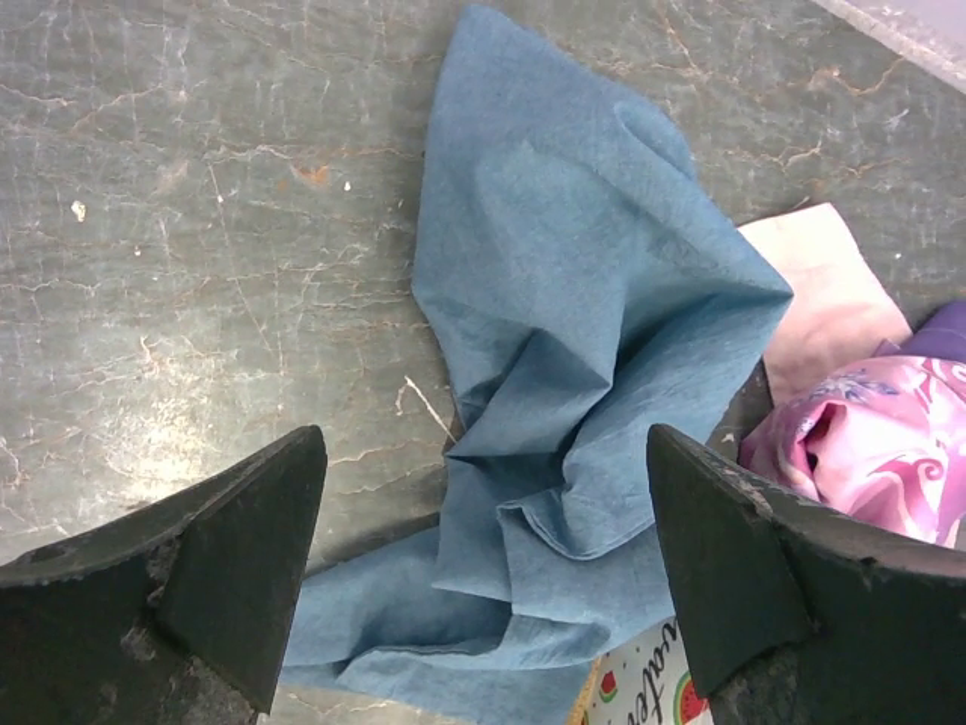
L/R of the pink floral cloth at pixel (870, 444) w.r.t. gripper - Right
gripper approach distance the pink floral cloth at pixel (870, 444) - 99 millimetres
